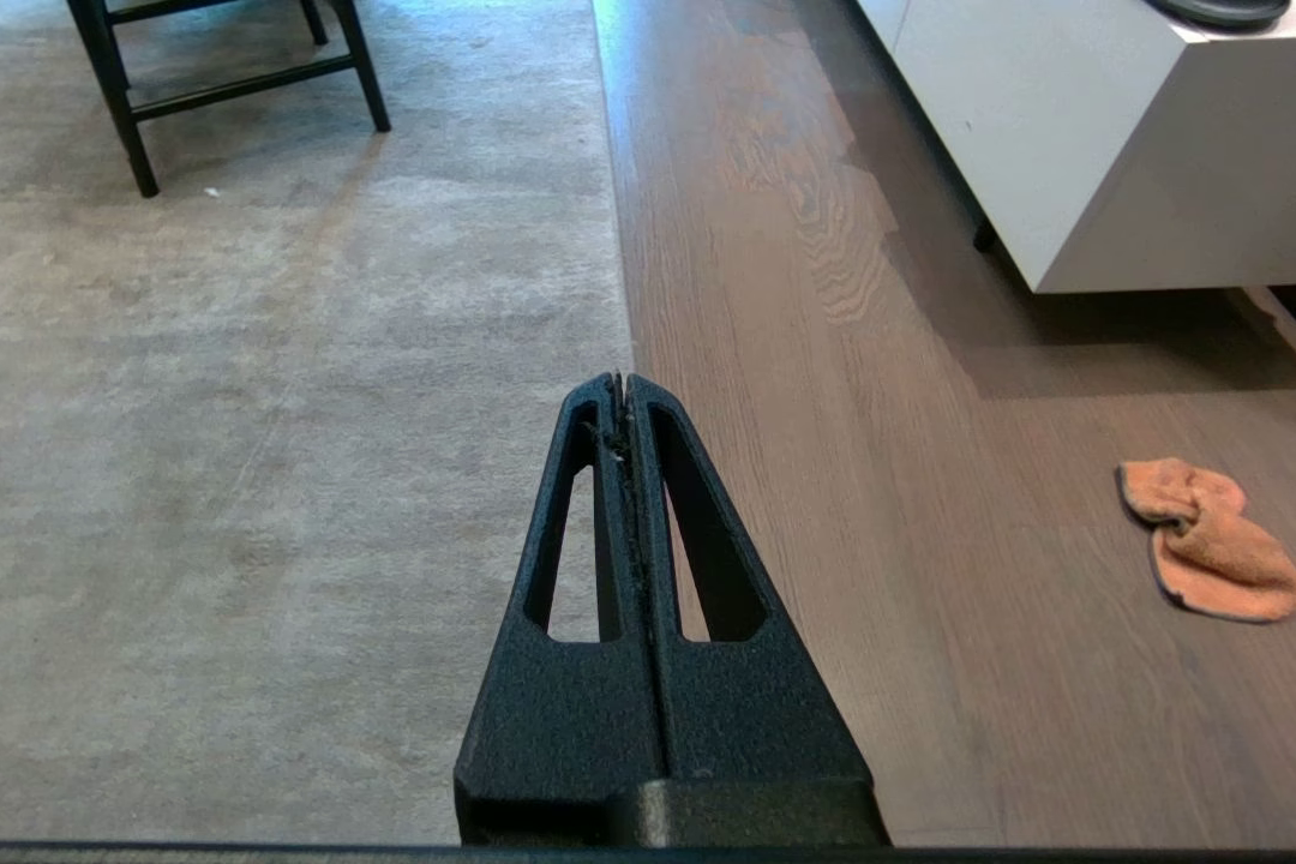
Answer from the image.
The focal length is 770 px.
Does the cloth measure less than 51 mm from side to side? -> no
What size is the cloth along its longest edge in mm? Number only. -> 196
